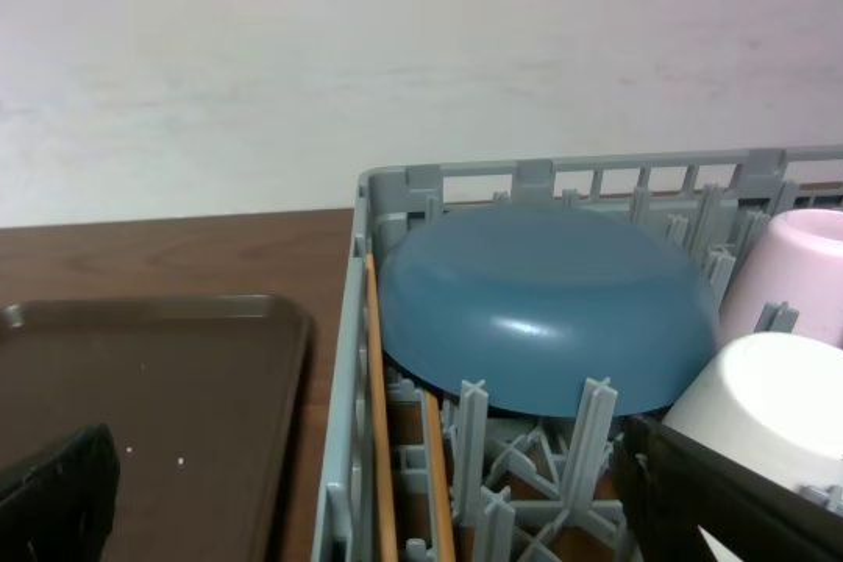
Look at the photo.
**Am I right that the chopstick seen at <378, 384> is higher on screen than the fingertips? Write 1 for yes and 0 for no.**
1

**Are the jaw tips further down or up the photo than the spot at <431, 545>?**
up

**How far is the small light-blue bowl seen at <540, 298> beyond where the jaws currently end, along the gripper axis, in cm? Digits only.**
14.5

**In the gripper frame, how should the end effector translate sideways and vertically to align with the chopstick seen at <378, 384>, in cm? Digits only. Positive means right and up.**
1.0, -8.6

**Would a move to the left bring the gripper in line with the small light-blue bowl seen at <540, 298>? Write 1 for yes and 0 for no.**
0

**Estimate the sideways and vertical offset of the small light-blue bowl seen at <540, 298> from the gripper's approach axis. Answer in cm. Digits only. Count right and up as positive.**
8.7, -3.8

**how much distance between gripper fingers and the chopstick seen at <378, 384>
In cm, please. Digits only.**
16.7

